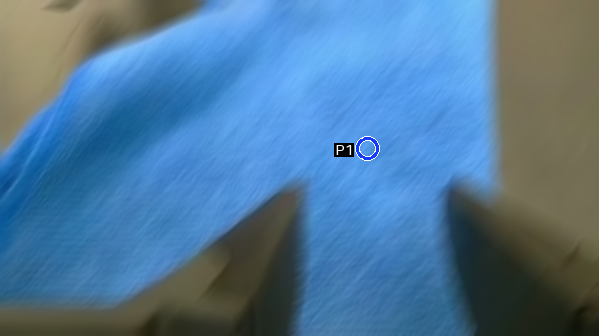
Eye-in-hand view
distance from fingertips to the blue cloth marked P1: 49 mm.
